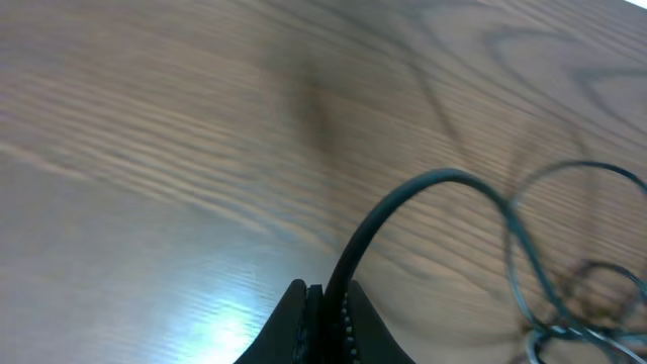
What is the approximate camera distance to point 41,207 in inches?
11.07

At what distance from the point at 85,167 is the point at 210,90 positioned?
12.9 centimetres

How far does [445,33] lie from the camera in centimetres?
33.4

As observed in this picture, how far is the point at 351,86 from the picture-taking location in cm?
31.9

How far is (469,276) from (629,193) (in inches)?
7.93

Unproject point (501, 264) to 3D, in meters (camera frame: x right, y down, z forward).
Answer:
(0.176, 0.082, 0.326)

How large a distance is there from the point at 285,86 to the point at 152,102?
0.401ft

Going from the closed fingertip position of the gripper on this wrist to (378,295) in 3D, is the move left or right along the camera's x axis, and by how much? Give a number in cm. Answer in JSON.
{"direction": "right", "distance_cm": 5.1}

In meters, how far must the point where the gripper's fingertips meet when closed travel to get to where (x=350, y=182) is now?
0.222

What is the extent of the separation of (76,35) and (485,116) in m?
0.395

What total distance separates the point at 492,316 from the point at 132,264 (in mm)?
342

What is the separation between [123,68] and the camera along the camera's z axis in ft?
0.971

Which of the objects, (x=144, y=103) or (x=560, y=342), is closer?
(x=144, y=103)

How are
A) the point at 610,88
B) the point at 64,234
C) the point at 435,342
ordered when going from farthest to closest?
the point at 610,88
the point at 435,342
the point at 64,234

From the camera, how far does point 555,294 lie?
0.331m

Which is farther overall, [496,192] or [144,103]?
[496,192]

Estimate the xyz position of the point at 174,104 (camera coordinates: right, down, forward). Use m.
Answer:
(-0.138, -0.071, 0.299)

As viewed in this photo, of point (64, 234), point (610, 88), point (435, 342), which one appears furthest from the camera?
point (610, 88)

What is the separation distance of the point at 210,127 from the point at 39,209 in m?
0.161

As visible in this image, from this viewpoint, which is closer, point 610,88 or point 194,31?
point 194,31

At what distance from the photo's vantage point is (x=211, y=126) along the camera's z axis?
11.88 inches

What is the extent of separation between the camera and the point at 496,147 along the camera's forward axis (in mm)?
333

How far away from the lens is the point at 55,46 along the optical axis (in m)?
0.290

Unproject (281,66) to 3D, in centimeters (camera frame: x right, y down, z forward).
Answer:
(-4.2, -11.1, 31.3)

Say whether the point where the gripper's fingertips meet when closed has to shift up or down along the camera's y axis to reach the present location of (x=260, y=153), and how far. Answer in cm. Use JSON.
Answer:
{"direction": "up", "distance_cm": 6.1}

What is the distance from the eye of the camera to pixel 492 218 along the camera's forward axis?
1.075 ft

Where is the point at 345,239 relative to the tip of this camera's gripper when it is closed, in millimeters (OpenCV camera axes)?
(19, 20, 214)
